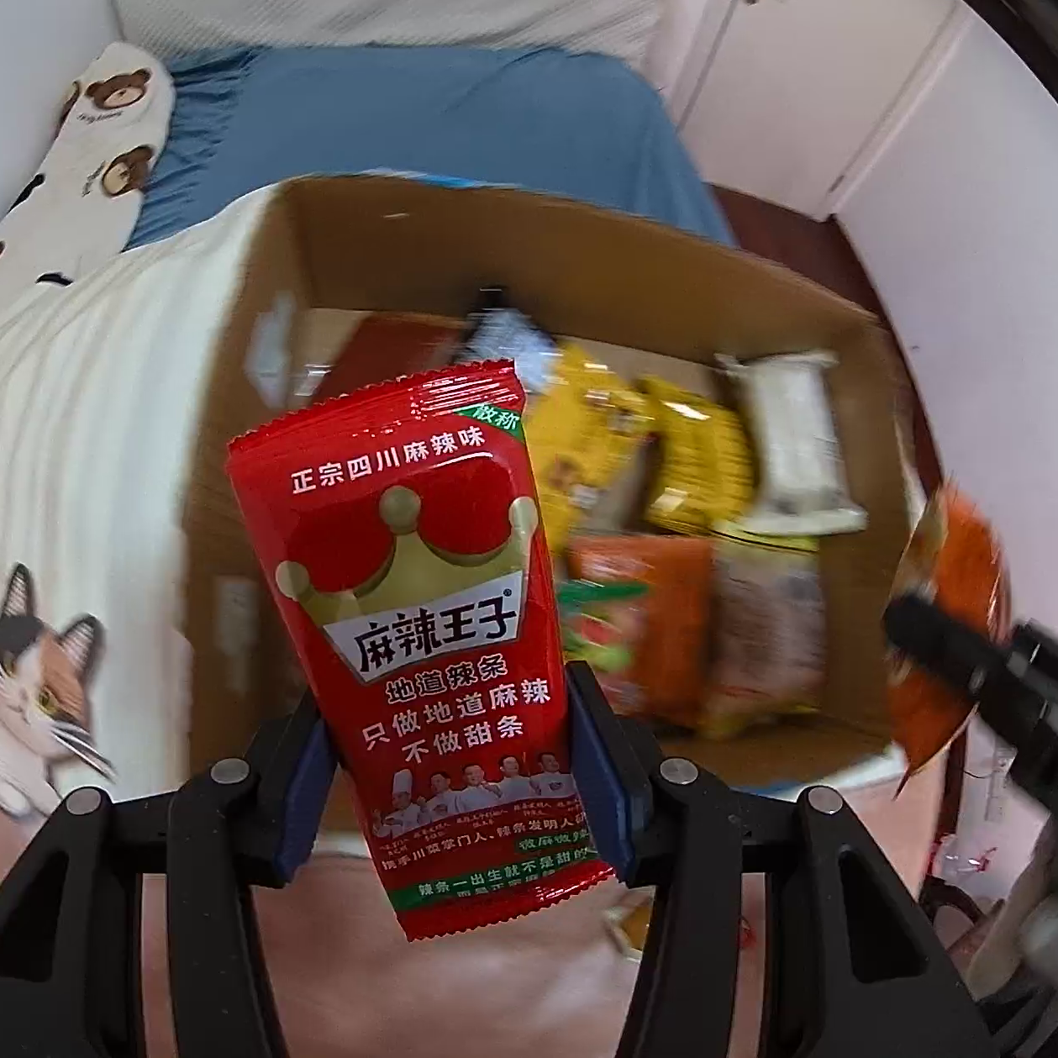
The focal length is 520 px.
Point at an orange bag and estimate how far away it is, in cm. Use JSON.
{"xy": [673, 566], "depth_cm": 25.2}
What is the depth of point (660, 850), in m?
0.065
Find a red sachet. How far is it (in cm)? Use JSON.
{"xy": [388, 506], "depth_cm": 8.8}
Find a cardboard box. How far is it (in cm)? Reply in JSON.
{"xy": [346, 244], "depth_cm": 21.1}
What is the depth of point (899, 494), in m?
0.213
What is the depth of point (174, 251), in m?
0.282
